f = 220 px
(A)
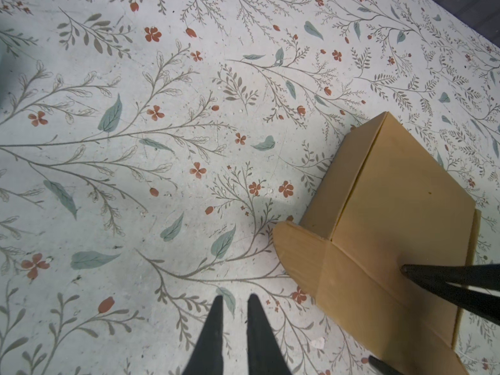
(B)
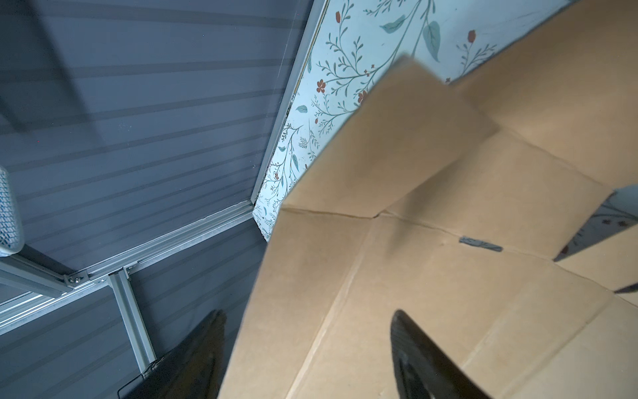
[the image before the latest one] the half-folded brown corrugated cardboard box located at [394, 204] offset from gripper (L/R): right by 14.2 cm
